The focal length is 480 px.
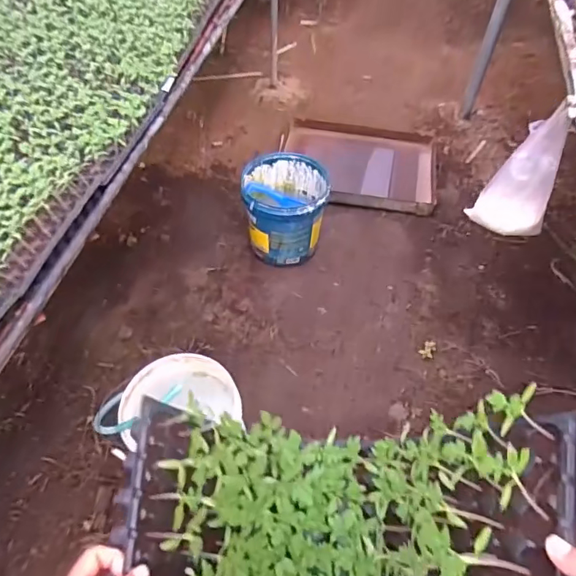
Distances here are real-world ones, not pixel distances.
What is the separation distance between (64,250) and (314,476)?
57.0 cm

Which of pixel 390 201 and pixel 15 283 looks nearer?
pixel 15 283

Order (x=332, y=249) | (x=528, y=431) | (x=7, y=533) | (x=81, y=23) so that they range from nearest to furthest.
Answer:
(x=528, y=431)
(x=81, y=23)
(x=7, y=533)
(x=332, y=249)

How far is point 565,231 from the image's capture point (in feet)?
6.530

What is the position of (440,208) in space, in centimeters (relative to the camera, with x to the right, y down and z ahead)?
(64.0, -33.6, 202.6)

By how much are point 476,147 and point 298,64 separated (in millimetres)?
1027

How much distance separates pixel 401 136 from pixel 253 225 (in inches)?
39.52

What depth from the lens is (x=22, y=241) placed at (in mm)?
796

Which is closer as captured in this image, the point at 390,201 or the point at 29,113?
the point at 29,113

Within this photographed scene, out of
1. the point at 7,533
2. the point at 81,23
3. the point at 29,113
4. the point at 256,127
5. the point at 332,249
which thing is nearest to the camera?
the point at 29,113

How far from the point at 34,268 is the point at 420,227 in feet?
5.034

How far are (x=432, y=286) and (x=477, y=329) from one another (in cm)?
22.3

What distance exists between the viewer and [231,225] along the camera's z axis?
1989 millimetres

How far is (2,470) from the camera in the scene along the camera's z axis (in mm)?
1406

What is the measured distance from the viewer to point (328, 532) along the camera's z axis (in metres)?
0.535

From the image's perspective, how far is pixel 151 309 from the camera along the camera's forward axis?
1.720m

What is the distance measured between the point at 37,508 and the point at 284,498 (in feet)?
3.759

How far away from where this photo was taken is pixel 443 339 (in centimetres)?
168.7

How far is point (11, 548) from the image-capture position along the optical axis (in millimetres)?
1304

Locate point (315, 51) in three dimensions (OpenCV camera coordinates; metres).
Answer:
(0.153, -1.300, 2.652)

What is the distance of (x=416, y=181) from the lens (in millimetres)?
2231

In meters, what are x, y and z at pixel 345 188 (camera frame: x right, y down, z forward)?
(0.284, -0.488, 2.363)

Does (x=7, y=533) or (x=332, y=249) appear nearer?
(x=7, y=533)
